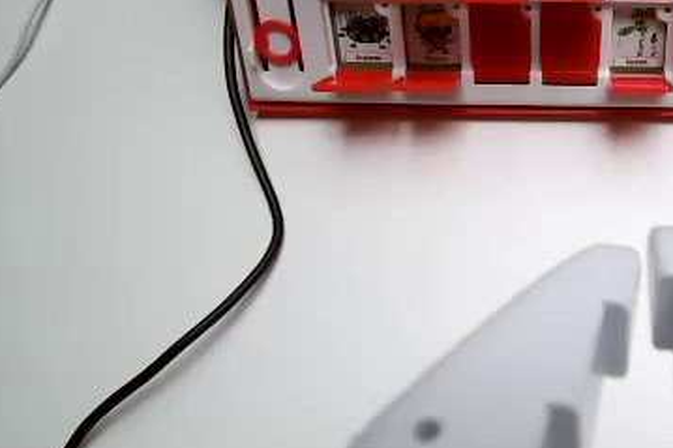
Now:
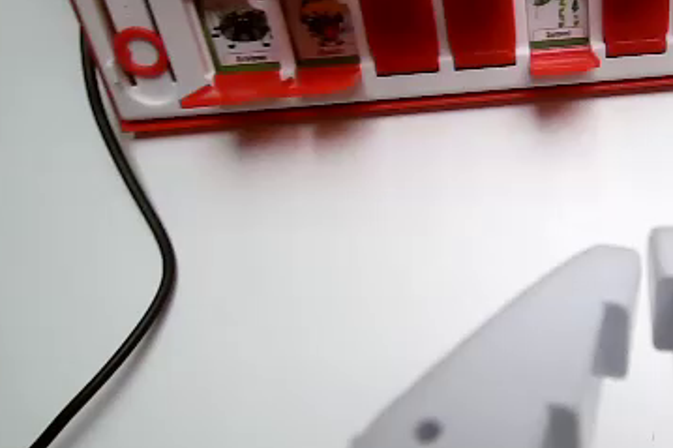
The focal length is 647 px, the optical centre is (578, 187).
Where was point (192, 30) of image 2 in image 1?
[324, 28]
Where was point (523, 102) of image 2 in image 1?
[600, 119]
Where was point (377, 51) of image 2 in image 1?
[477, 61]
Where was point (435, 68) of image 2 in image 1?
[526, 81]
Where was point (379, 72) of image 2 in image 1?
[477, 79]
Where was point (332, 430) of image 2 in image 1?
[407, 387]
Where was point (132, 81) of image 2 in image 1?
[265, 67]
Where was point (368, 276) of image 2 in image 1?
[448, 256]
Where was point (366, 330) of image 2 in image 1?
[443, 304]
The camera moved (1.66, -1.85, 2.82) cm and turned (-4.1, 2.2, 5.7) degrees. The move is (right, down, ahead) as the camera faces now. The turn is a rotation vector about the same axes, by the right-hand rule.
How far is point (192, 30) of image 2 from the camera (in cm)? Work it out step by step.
Match in image 1: (324, 28)
Lens distortion: small
With the camera's turn undone = (324, 28) rotated by (4.1, -2.2, -5.7) degrees = (272, 3)
Disparity in x = 272 - 192 = 80 px
Pixels from centre = 272 - 578 = -306 px
Depth = (focal length × move right - pixels from centre × move ahead) / disparity = (647 × 1.66 - (-306) × 2.82) / 80 = (1074.02 - (-862.92)) / 80 = 1936.94 / 80 = 24.2 cm
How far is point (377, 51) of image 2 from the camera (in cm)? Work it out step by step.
Match in image 1: (477, 61)
Lens distortion: small
With the camera's turn undone = (477, 61) rotated by (4.1, -2.2, -5.7) degrees = (435, 23)
Disparity in x = 435 - 377 = 58 px
Pixels from centre = 435 - 578 = -143 px
Depth = (focal length × move right - pixels from centre × move ahead) / disparity = (647 × 1.66 - (-143) × 2.82) / 58 = (1074.02 - (-403.26)) / 58 = 1477.28 / 58 = 25.5 cm
